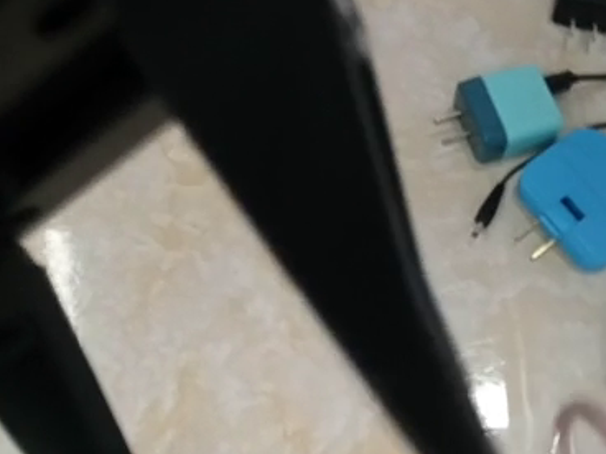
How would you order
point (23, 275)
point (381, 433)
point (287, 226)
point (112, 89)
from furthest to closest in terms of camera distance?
point (381, 433), point (23, 275), point (112, 89), point (287, 226)

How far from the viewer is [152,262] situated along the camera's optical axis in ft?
1.409

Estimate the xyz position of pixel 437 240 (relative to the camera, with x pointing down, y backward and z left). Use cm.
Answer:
(0.7, -42.2, -6.8)

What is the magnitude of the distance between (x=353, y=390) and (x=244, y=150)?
336 mm

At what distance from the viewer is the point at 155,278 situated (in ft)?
1.398

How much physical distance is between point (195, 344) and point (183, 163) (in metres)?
0.100

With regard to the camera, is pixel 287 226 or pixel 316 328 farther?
pixel 316 328

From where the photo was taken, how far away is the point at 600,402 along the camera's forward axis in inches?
15.23

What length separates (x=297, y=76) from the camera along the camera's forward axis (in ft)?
0.240

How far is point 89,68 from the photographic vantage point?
11.6 centimetres

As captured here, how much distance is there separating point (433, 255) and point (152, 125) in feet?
1.009

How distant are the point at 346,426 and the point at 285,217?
330 mm

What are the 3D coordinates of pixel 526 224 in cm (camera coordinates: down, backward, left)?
(-0.1, -42.2, -11.4)

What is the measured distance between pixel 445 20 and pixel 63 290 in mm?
259

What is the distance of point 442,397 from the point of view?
0.275 feet

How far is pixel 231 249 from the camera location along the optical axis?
1.409 ft

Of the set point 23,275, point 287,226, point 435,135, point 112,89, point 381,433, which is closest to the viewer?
point 287,226

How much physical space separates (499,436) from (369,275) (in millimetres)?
331

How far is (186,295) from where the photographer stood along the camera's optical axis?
42.2cm

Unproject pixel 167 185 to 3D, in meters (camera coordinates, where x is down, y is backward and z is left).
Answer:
(-0.022, -0.445, 0.073)

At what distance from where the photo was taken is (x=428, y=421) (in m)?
0.085
